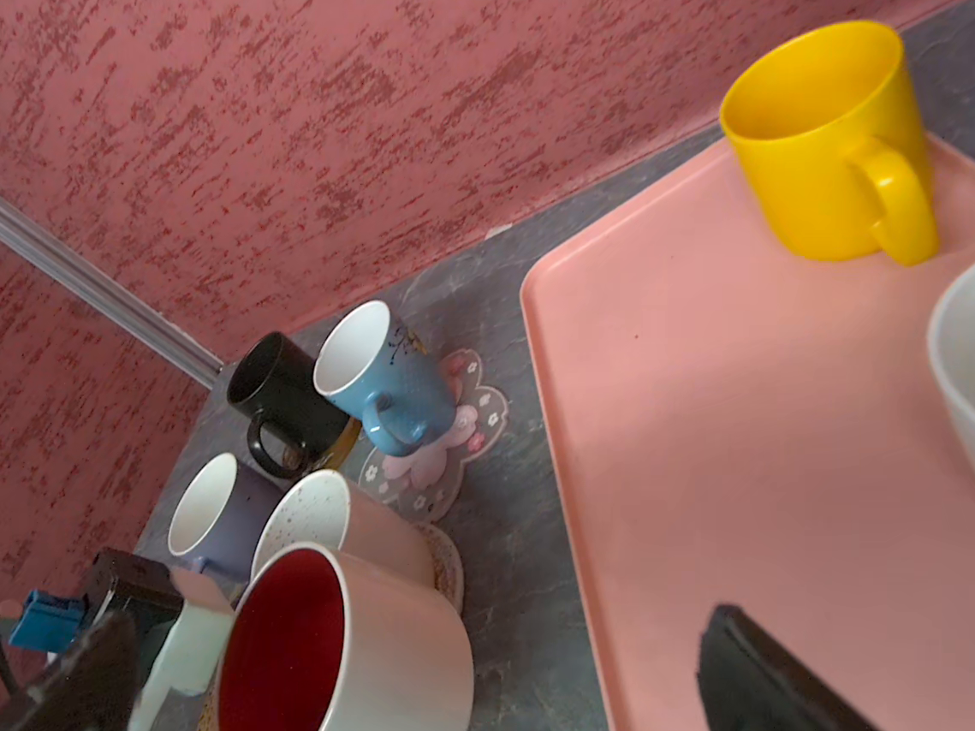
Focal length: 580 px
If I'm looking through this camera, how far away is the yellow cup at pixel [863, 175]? The depth is 26.9 centimeters.
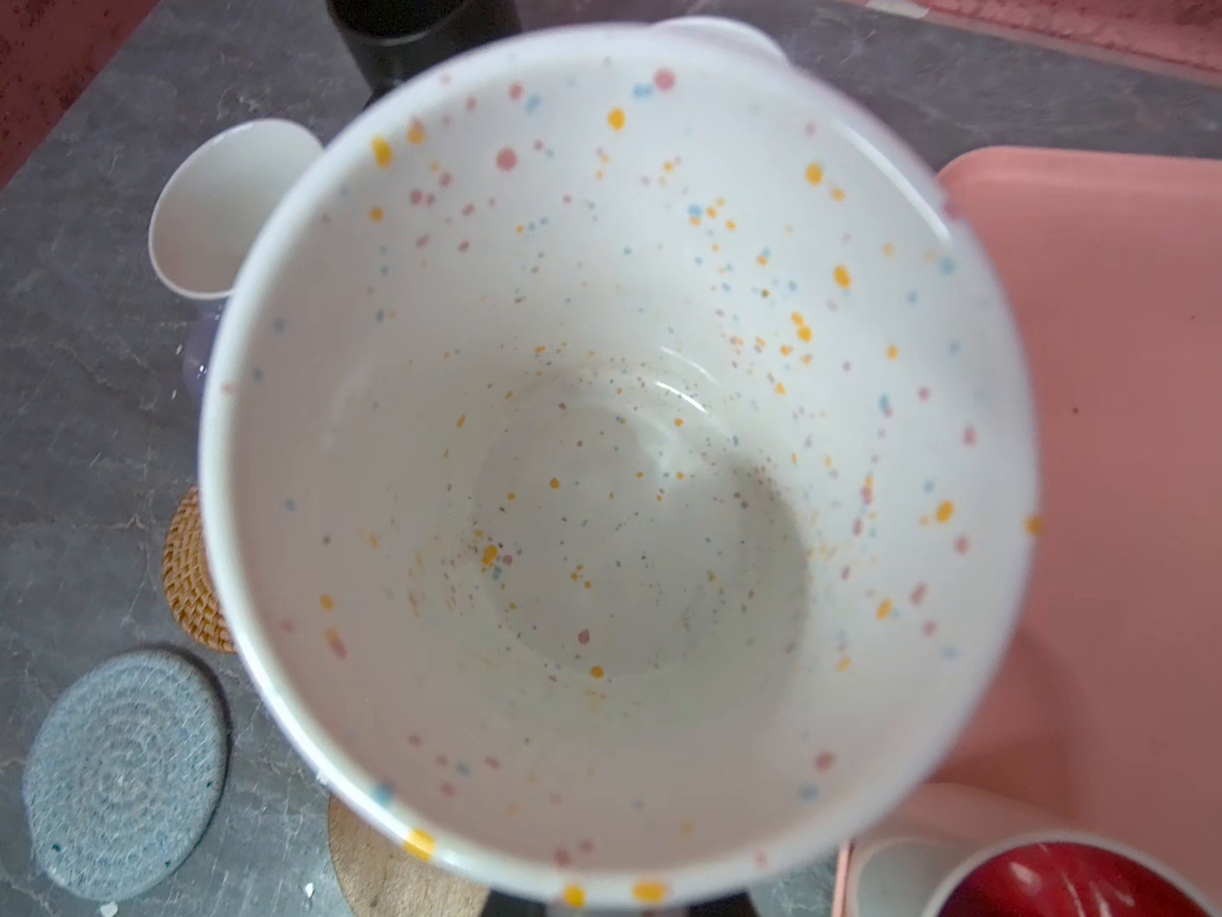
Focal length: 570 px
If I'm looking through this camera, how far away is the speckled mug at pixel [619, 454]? The depth is 12.3 centimeters.
